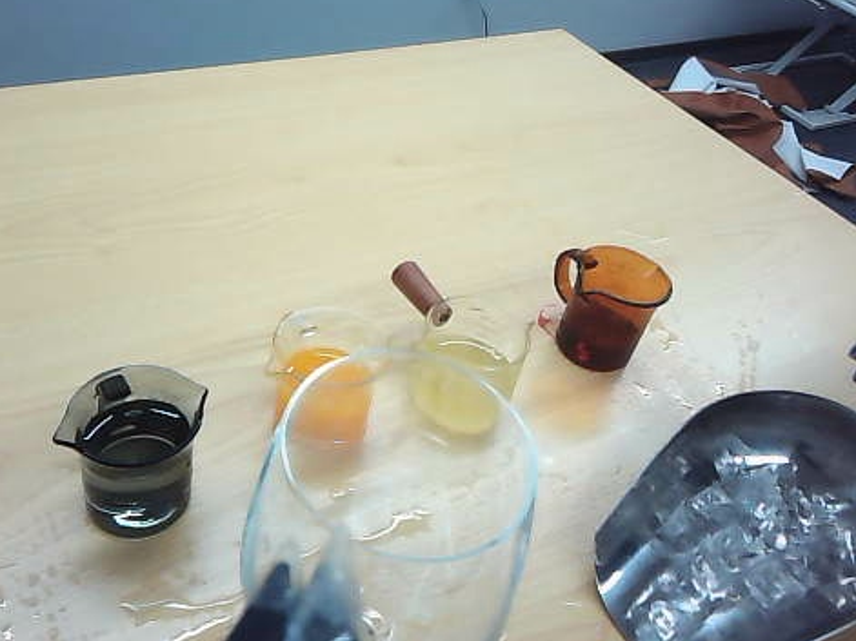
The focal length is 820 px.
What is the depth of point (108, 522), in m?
0.39
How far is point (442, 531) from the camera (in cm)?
41.6
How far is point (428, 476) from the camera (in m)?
0.44
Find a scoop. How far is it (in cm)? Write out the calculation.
Position in the image: (782, 520)
Edges: (737, 394), (847, 627)
Size in pixels = sqrt((847 - 737)^2 + (627 - 394)^2) = 258 px
True size ≈ 12.0 cm
Distance from the camera = focal length * true size / size in pixels = 820 * 12.0 / 258 = 38.1 cm
